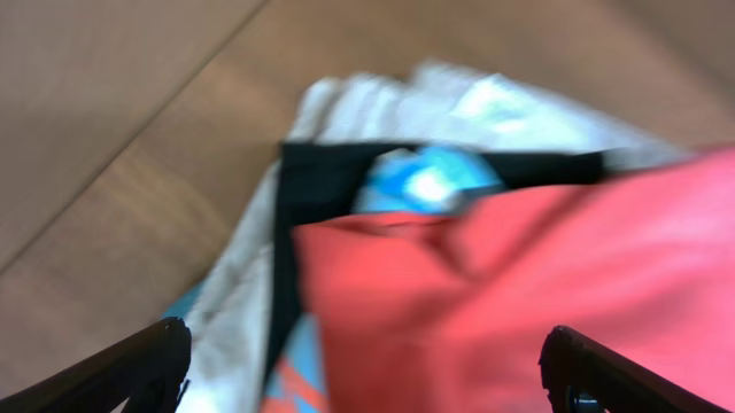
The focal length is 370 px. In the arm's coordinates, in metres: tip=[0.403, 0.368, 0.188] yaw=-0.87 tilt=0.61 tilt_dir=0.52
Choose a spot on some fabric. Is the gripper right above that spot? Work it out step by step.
Fabric: pixel (488, 270)
Going straight down, the gripper lands at: (334, 287)
Error right in the picture ≈ 0.061 m
Error up in the picture ≈ 0.017 m
Picture right, in the arm's axes = (cos(yaw), sin(yaw)) = (cos(-0.87), sin(-0.87)) = (0.645, -0.764)
Picture up, in the arm's axes = (-sin(yaw), cos(yaw)) = (0.764, 0.645)
Move = error right * picture right + error up * picture up = 0.061 * (0.645, -0.764) + 0.017 * (0.764, 0.645) = (0.052, -0.036) m
New position = tip + move = (0.403, 0.368) + (0.052, -0.036) = (0.455, 0.332) m
Distance to move = sqrt(0.052^2 + (-0.036)^2) = 0.063 m
Lined up (within 0.02 m)? 0.063 >= 0.02, so no
